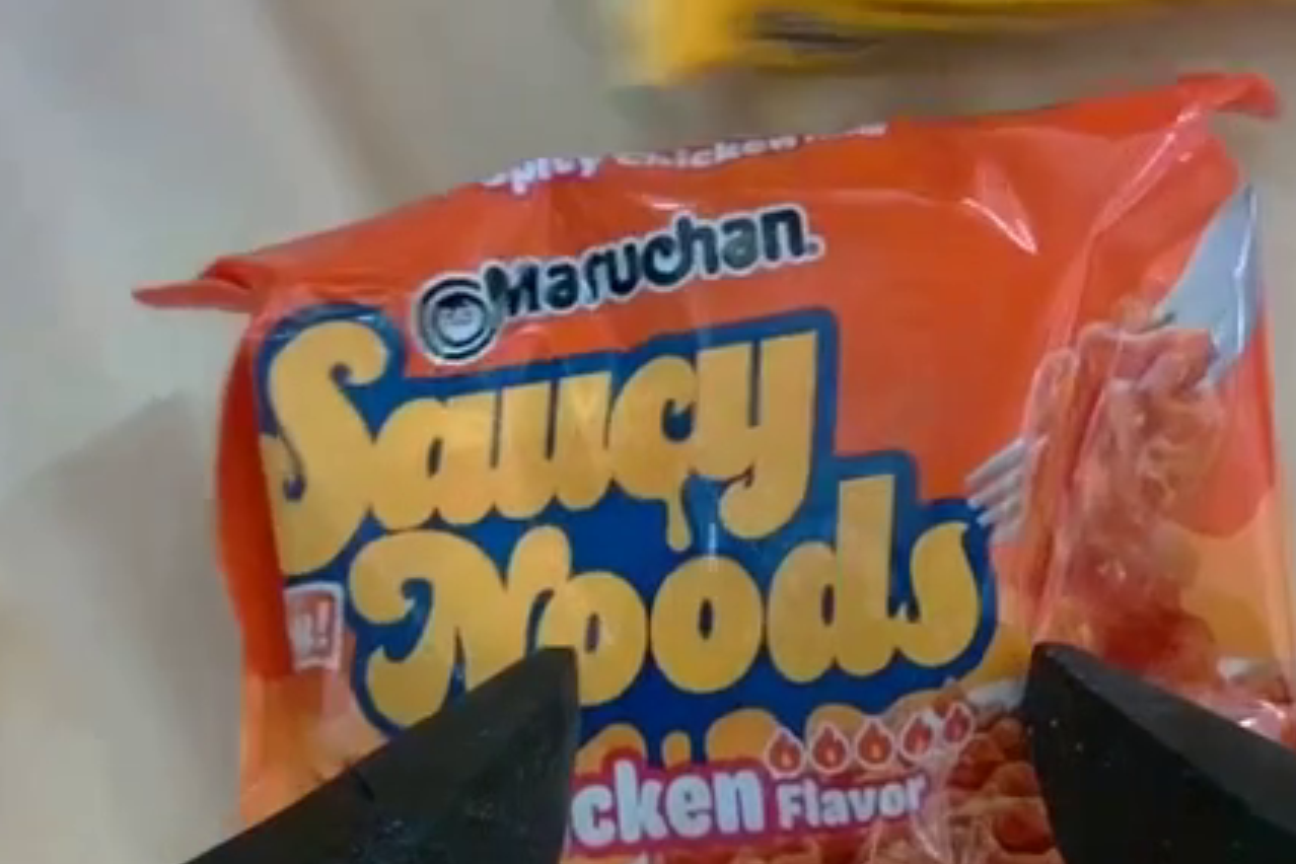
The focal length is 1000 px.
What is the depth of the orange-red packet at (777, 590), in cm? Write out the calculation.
Real span ≈ 12.3 cm
Endpoints: (244, 657), (1285, 528)
Span in pixels = √((1285 − 244)² + (657 − 528)²) = 1049 px
Distance = focal length × real span / span in pixels = 1000 × 12.3 / 1049 = 11.7 cm
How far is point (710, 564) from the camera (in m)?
0.111
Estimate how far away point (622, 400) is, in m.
0.113
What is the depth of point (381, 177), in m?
0.154
